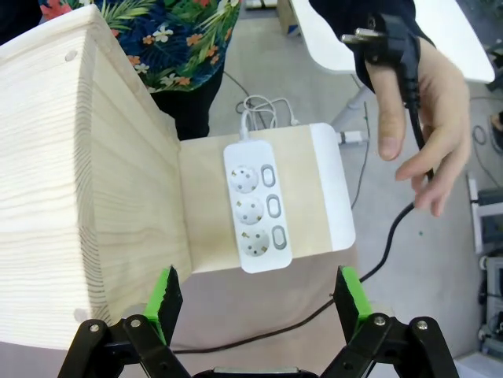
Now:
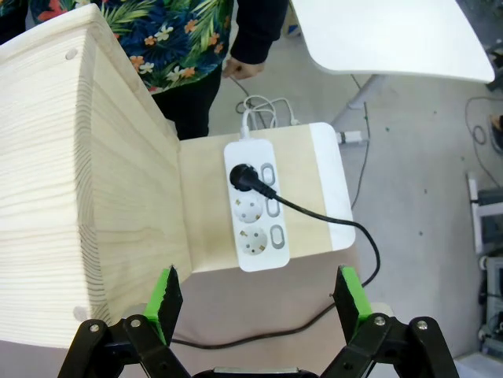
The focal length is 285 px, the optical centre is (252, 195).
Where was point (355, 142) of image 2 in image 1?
[355, 142]
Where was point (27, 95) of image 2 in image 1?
[27, 96]
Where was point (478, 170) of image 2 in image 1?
[478, 170]
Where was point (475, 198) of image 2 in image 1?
[475, 198]
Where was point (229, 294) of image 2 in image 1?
[230, 295]
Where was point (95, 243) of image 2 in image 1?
[95, 245]
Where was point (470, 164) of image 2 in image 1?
[470, 164]
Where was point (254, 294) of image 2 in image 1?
[254, 295]
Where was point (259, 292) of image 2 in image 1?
[259, 293]
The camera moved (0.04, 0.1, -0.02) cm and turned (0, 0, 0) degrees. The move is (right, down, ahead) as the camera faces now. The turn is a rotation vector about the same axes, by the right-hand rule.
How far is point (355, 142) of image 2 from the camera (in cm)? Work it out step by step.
Match in image 1: (355, 142)
Lens distortion: too large to triangulate
Estimated depth: about 144.0 cm
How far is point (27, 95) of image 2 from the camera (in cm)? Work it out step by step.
Match in image 1: (27, 96)
Lens distortion: too large to triangulate
Estimated depth: about 12.5 cm
